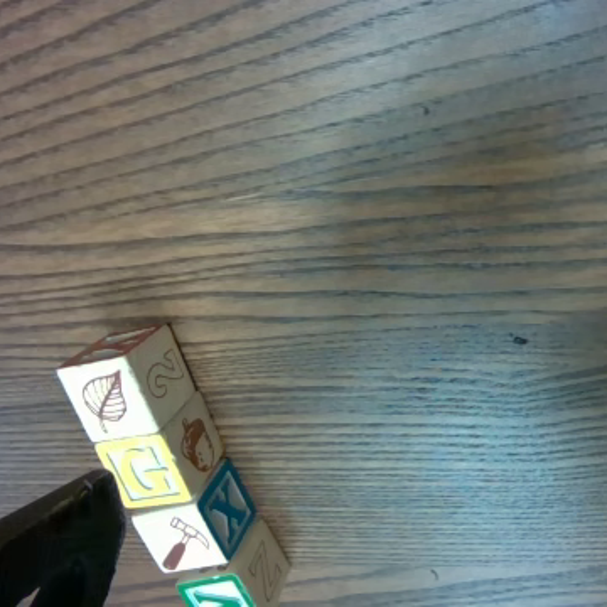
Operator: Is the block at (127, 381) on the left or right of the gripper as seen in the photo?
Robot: left
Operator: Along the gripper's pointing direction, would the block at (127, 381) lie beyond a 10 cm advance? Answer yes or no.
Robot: No.
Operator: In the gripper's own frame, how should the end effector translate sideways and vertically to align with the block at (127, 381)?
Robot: Left: 8.6 cm; down: 3.0 cm.
